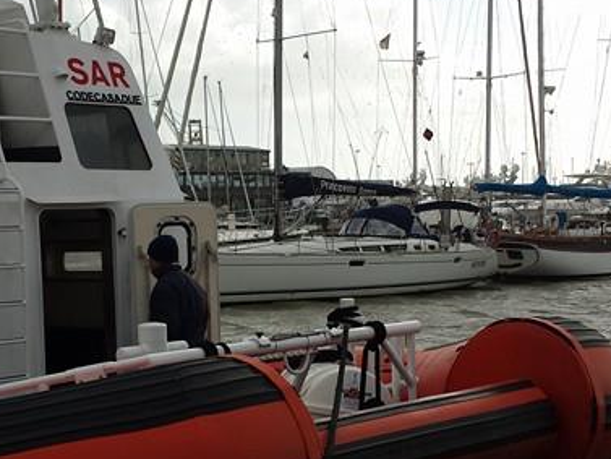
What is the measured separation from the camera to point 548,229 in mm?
32725

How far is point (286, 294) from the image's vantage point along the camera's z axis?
24565 millimetres

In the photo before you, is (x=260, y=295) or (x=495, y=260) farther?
(x=495, y=260)

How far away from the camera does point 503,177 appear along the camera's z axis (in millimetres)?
45217

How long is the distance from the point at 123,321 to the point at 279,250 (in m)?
19.2

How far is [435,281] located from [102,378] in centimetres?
2302

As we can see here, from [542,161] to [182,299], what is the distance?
2927 centimetres

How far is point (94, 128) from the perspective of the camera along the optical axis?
6303mm

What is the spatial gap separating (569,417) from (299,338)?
3.85ft

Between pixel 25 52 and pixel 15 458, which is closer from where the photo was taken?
pixel 15 458

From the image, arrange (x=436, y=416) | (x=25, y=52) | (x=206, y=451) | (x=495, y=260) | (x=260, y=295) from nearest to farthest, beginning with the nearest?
(x=206, y=451) → (x=436, y=416) → (x=25, y=52) → (x=260, y=295) → (x=495, y=260)

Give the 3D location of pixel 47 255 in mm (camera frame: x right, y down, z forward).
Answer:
(-1343, 135, 6506)

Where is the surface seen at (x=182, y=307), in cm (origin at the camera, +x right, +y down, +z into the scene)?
(-55, 35, 562)

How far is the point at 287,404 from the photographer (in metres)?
4.05

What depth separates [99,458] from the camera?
12.6ft

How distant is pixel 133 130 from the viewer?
6.47 m

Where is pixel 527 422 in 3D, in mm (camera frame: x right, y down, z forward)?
(905, 788, 5122)

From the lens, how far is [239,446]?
152 inches

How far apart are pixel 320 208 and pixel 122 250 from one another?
3784 centimetres

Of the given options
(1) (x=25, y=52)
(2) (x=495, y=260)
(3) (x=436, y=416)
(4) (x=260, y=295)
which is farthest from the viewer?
(2) (x=495, y=260)

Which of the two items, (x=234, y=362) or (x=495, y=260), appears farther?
(x=495, y=260)

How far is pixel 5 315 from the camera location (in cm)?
566

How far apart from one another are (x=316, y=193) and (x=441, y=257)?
3.35 metres
